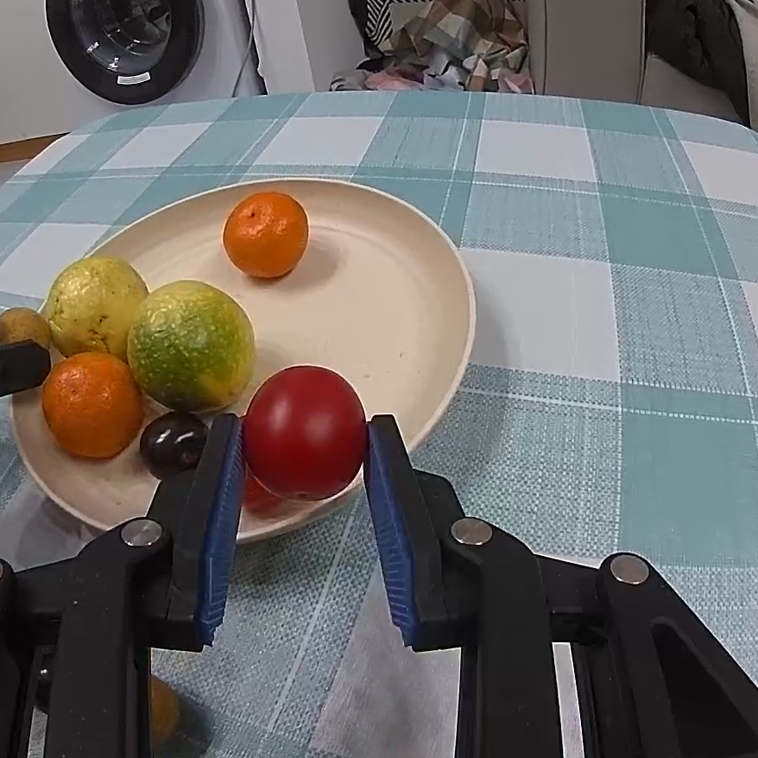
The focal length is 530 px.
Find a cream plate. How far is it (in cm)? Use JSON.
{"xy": [408, 260], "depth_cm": 23.5}
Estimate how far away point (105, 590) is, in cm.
6.5
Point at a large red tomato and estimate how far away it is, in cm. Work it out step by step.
Location: (305, 428)
Opposite edges: (301, 498), (308, 366)
Size in pixels = √((308 - 301)² + (498 - 366)²) = 132 px
True size ≈ 3.0 cm
Depth = focal length × true size / size in pixels = 530 × 3.0 / 132 = 12.0 cm
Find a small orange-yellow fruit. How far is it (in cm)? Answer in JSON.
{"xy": [162, 713], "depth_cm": 10.9}
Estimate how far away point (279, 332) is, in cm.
22.9
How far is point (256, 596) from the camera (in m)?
0.150
